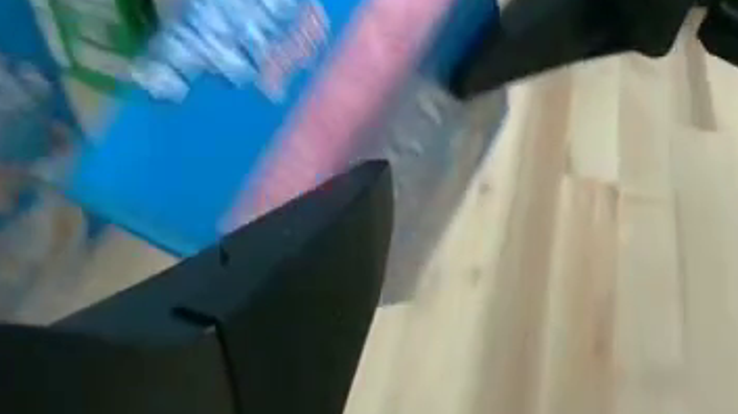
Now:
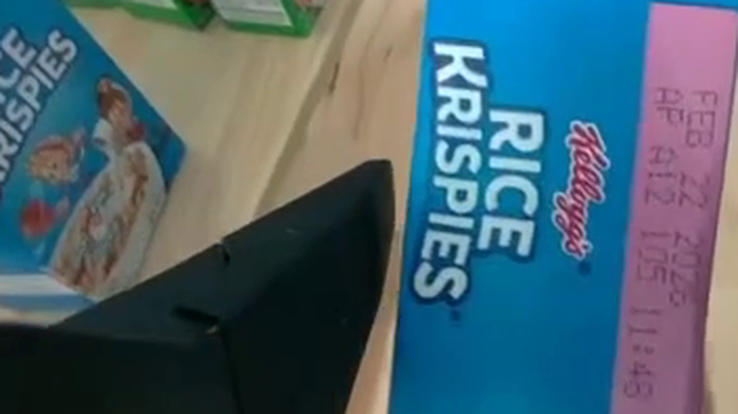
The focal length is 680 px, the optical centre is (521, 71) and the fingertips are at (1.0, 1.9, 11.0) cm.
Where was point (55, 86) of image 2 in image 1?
[15, 115]
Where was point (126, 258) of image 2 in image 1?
[26, 312]
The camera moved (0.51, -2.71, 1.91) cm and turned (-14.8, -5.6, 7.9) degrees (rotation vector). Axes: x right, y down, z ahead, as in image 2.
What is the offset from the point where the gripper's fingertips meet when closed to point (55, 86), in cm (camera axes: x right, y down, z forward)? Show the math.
In image 1: (15, 115)
Lens distortion: small
Corrected for the turn = (15, 115) rotated by (14.8, 5.6, -7.9) degrees = (108, 2)
Parallax in y = 2 - 86 = -84 px
Pixels from centre = 2 - 71 = -69 px
Depth = (focal length · move down - pixels from centre · move ahead) / parallax = (680 · (-2.71) - (-69) · 1.91) / (-84) = (-1842.8 - (-131.79)) / (-84) = -1711.01 / (-84) = 20.4 cm
Right of the camera ≈ -14.2 cm
Down from the camera ≈ 0.5 cm
From the fingertips = (right, down, depth) - fingertips = (-14.2, 0.5, 20.4) - (1.0, 1.9, 11.0) = (-15.2, -1.4, 9.4) cm
Between the fingers? no
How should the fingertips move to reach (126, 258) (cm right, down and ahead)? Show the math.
In image 1: (26, 312)
Lens distortion: small
Corrected for the turn = (26, 312) rotated by (14.8, 5.6, -7.9) degrees = (169, 172)
Parallax in y = 172 - 258 = -86 px
Pixels from centre = 172 - 71 = 101 px
Depth = (focal length · move down - pixels from centre · move ahead) / parallax = (680 · (-2.71) - 101 · 1.91) / (-86) = (-1842.8 - 192.91) / (-86) = -2035.71 / (-86) = 23.7 cm
Right of the camera ≈ -14.0 cm
Down from the camera ≈ 6.5 cm
From the fingertips = (right, down, depth) - fingertips = (-14.0, 6.5, 23.7) - (1.0, 1.9, 11.0) = (-15.0, 4.6, 12.7) cm
Between the fingers? no
